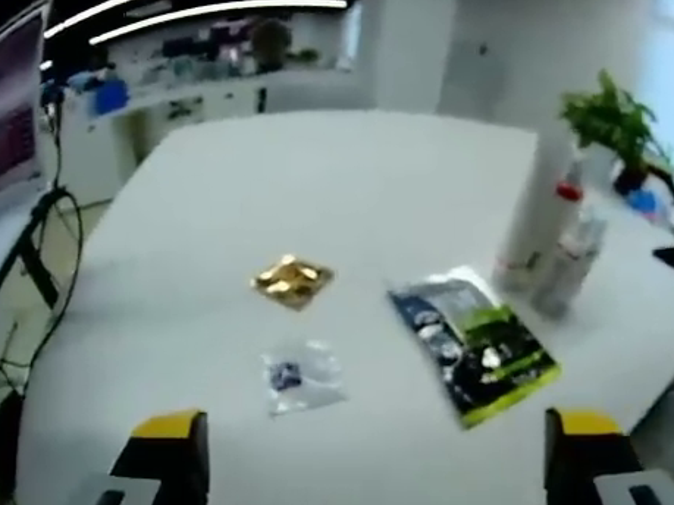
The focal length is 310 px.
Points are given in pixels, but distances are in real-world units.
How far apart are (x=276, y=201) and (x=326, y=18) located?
5.31 m

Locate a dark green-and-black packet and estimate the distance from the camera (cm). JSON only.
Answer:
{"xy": [473, 342], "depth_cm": 24.5}

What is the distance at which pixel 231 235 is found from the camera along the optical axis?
383mm

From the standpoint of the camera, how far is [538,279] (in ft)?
1.01

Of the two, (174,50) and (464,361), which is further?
(174,50)

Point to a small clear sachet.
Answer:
(303, 375)

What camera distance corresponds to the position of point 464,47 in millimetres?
2638

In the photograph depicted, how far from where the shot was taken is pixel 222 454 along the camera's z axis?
0.17 m

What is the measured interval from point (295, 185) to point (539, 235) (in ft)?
1.22

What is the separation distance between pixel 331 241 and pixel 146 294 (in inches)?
8.88

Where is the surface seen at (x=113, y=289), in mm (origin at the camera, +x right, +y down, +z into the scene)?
(-265, 36, 296)

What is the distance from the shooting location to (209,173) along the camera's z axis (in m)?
0.56

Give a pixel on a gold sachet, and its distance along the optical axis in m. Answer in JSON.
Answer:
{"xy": [292, 279], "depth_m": 0.316}

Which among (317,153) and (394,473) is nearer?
(394,473)

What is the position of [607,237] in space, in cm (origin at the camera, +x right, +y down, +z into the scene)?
(52.4, -4.5, 44.0)

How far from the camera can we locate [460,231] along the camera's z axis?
1.331ft

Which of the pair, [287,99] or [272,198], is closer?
[272,198]

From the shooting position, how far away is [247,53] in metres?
3.78

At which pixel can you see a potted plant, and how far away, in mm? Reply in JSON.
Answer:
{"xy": [613, 125], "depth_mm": 600}

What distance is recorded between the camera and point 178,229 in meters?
0.40

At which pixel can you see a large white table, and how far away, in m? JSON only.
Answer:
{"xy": [351, 213], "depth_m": 0.432}

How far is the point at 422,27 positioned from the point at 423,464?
2990 mm
